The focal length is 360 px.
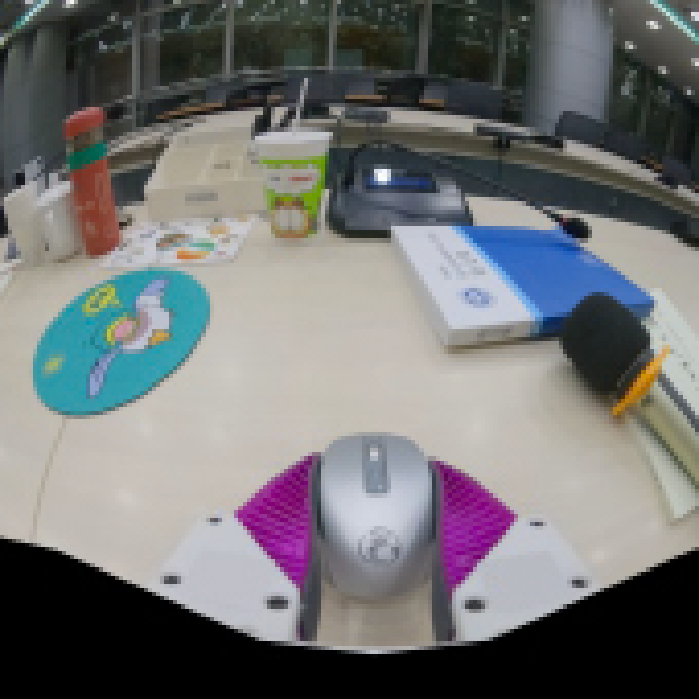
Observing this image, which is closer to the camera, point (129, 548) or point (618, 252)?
point (129, 548)

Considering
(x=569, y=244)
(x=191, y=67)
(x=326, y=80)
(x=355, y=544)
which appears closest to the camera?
(x=355, y=544)

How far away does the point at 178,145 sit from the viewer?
0.526 m

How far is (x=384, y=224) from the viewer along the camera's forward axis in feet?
1.469

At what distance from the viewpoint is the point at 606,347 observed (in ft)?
0.741

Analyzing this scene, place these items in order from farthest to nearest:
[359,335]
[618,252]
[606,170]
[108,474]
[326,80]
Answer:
[326,80] → [606,170] → [618,252] → [359,335] → [108,474]

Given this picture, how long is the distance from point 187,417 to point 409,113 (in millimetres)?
2150

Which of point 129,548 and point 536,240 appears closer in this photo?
point 129,548

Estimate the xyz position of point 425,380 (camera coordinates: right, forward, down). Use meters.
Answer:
(0.059, 0.278, 0.025)

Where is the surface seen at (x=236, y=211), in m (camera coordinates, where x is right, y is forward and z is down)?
(-0.177, 0.506, -0.208)

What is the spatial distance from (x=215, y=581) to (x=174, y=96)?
5318 mm

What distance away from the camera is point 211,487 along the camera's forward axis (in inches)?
8.08

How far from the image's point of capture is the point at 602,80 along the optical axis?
2.198 m

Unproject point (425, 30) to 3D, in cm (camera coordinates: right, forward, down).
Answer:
(95.9, 337.7, -437.9)

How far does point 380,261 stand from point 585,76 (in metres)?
4.002

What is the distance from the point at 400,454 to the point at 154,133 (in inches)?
83.22

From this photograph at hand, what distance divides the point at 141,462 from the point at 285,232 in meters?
0.310

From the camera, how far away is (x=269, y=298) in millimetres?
354

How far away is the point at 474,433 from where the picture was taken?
240 millimetres

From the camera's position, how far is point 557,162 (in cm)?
139.0

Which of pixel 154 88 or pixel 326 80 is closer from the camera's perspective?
pixel 326 80

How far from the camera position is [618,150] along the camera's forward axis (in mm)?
2523

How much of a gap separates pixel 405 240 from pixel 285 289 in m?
0.153
